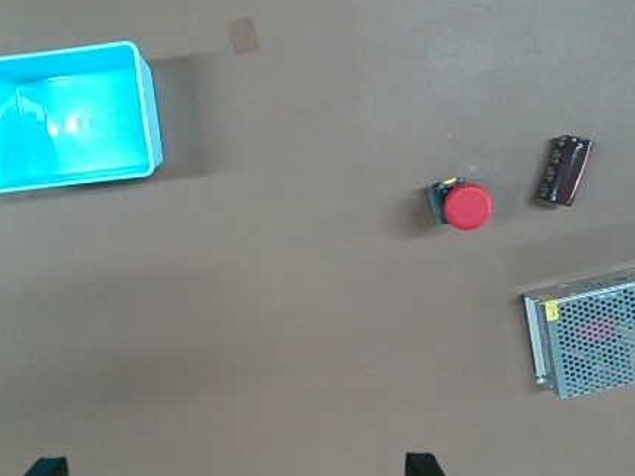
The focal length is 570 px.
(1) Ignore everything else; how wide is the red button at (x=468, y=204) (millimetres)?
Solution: Approximately 39 mm.
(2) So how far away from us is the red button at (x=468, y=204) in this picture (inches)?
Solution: Approximately 18.4 in.
